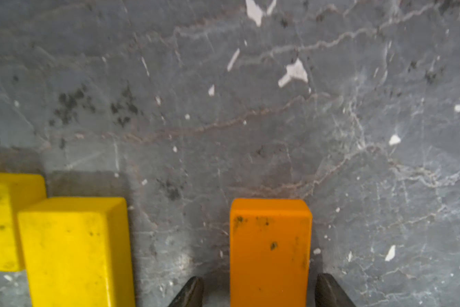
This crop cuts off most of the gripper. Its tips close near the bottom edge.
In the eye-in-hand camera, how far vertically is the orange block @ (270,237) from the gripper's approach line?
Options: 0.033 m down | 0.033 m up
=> 0.033 m up
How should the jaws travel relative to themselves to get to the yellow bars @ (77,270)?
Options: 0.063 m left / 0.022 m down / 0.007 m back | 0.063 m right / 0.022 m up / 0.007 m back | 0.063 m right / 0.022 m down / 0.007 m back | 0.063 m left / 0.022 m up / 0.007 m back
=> 0.063 m left / 0.022 m up / 0.007 m back
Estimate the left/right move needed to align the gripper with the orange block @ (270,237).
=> 0.003 m right
